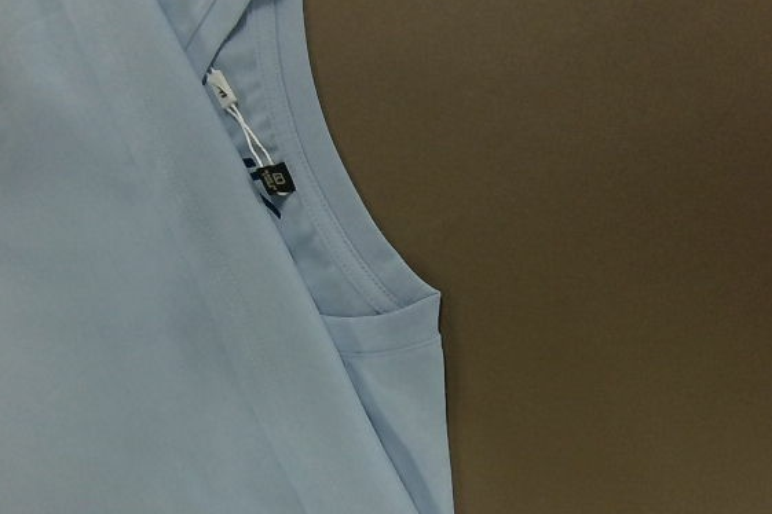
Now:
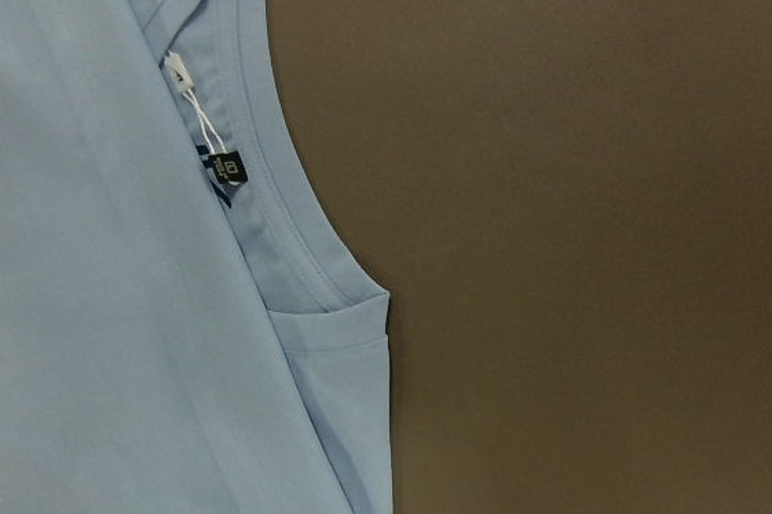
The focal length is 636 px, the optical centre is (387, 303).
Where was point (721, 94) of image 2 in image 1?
[700, 68]
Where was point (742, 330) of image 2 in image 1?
[718, 294]
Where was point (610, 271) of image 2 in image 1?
[593, 239]
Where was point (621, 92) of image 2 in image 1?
[604, 68]
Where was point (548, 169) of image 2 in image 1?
[535, 143]
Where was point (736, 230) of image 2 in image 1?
[713, 198]
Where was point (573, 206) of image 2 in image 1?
[558, 178]
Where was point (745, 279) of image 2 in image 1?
[721, 245]
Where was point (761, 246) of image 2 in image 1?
[737, 214]
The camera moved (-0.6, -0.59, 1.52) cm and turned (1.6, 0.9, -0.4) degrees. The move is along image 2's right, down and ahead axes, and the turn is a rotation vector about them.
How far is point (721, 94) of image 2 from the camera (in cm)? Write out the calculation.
In image 1: (700, 68)
Lens distortion: small
Without the rotation = (700, 68) rotated by (-1.6, -0.9, 0.4) degrees = (686, 92)
Parallax in x = 686 − 721 = -35 px
Pixels from centre = 686 − 387 = 299 px
Depth = (focal length × move right − pixels from centre × move ahead) ÷ parallax = (636 × (-0.6) − 299 × 1.52) ÷ (-35) = (-381.6 − 454.48) ÷ (-35) = -836.08 ÷ (-35) = 23.9 cm
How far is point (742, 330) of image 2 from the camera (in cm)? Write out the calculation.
In image 1: (718, 294)
Lens distortion: small
Without the rotation = (718, 294) rotated by (-1.6, -0.9, 0.4) degrees = (705, 314)
Parallax in x = 705 − 742 = -37 px
Pixels from centre = 705 − 387 = 318 px
Depth = (focal length × move right − pixels from centre × move ahead) ÷ parallax = (636 × (-0.6) − 318 × 1.52) ÷ (-37) = (-381.6 − 483.36) ÷ (-37) = -864.96 ÷ (-37) = 23.4 cm
